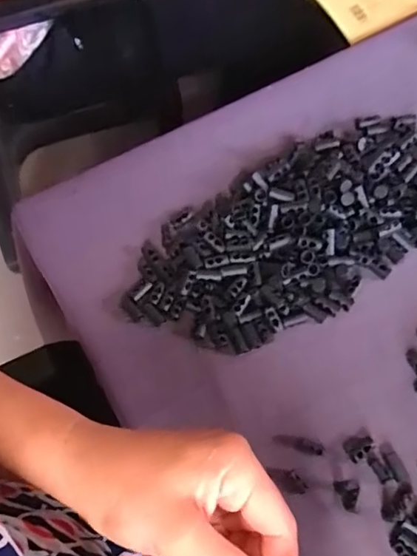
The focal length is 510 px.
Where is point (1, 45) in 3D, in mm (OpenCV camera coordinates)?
(-255, -273, 672)

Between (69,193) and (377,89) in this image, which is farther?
(377,89)

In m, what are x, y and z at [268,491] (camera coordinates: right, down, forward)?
(0.028, 0.100, 0.229)

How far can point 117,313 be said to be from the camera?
0.370 m

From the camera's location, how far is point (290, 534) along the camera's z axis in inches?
8.89

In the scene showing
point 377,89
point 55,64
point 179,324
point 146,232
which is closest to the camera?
point 179,324

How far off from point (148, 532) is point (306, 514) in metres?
0.142

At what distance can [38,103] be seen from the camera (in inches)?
30.94

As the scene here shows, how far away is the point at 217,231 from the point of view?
0.392 metres

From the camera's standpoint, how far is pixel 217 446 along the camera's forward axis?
0.752 ft

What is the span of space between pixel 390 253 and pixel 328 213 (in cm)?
5.6

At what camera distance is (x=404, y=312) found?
385 mm

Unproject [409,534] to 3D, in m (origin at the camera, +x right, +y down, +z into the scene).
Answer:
(0.124, 0.158, 0.303)

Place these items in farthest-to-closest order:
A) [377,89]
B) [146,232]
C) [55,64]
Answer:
[55,64]
[377,89]
[146,232]

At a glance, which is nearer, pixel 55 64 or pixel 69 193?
pixel 69 193

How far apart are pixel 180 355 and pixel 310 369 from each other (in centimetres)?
9.1

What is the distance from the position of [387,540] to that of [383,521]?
0.038 ft

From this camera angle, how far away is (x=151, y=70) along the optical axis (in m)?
0.780

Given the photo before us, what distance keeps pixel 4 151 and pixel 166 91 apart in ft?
0.873

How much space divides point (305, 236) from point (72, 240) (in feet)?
0.565

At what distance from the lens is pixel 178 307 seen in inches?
14.61

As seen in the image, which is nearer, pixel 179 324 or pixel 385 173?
pixel 179 324

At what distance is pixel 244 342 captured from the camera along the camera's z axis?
0.363 meters
